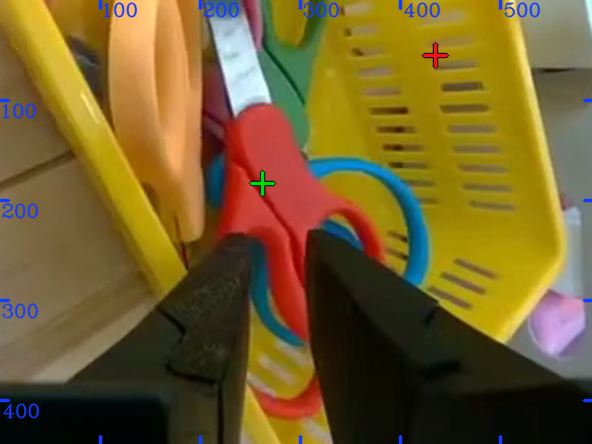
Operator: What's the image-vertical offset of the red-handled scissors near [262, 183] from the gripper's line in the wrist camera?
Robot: Up 0.5 cm
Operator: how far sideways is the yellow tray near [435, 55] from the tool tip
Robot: Right 5.3 cm
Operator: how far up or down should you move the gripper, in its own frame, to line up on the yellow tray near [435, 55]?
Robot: Up 2.2 cm
